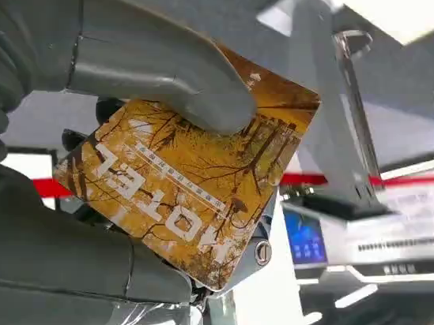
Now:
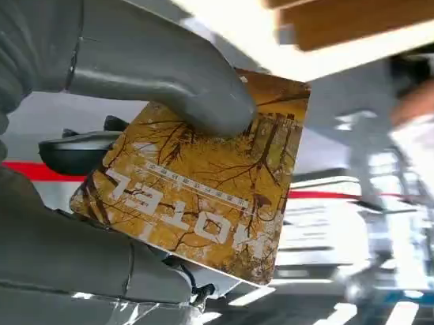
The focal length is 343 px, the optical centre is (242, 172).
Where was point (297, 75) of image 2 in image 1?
[410, 29]
